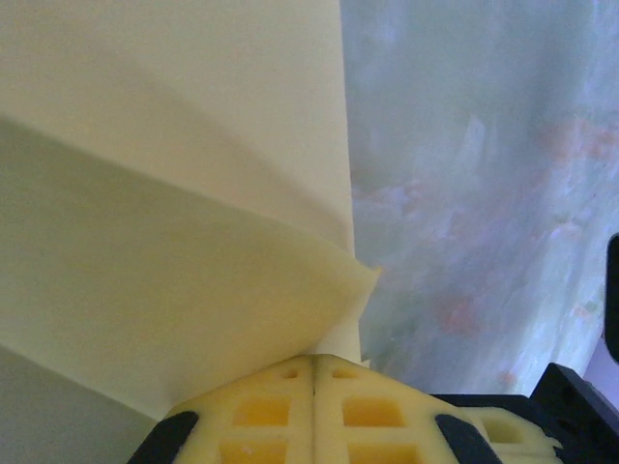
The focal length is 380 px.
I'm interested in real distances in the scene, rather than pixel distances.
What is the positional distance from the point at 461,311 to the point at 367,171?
0.092 meters

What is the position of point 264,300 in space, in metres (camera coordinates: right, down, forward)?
(-0.009, 0.014, 0.076)

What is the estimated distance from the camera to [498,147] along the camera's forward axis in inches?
4.95

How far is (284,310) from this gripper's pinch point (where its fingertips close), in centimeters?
2.1

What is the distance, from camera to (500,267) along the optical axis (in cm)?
16.3

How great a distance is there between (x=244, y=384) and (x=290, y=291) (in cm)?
2.0

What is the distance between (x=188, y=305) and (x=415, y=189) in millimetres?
65

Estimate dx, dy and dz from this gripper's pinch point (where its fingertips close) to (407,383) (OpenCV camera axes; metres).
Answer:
(0.034, 0.025, 0.041)

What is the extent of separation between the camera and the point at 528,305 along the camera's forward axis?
21.3 centimetres

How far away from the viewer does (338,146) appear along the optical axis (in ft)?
0.254

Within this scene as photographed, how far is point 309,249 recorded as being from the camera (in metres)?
0.080

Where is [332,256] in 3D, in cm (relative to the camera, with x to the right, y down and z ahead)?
(0.5, 0.6, 8.6)

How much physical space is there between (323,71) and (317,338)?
0.059 metres

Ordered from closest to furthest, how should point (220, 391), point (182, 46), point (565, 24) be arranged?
point (182, 46) → point (220, 391) → point (565, 24)

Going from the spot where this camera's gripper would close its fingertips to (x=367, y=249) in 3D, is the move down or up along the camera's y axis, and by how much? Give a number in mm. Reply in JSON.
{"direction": "up", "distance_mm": 25}

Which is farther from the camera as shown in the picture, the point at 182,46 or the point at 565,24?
the point at 565,24

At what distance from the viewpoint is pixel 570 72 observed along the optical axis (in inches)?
5.80

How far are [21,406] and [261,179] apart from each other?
0.048 metres

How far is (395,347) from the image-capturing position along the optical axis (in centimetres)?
12.1

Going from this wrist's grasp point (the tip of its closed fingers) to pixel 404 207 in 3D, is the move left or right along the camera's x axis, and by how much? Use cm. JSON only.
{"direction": "right", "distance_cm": 2.4}

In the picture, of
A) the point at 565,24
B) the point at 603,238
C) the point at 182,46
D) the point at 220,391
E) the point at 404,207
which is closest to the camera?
the point at 182,46

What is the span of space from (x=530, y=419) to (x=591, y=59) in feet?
0.478

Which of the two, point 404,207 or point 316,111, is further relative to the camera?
point 404,207

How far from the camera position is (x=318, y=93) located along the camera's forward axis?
0.070 meters

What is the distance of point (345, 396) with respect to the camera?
7.0 centimetres

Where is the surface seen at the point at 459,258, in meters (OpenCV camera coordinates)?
(0.053, 0.009, 0.133)
